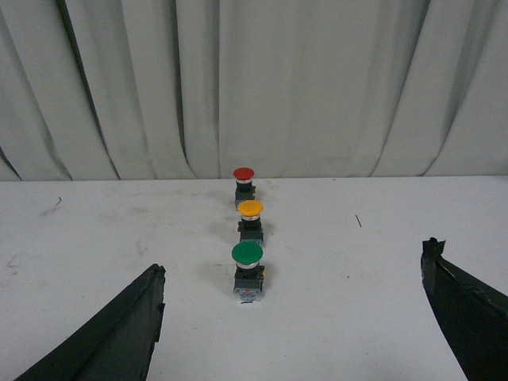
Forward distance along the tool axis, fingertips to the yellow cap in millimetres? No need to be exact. 315 millimeters.
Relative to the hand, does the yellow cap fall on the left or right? Left.
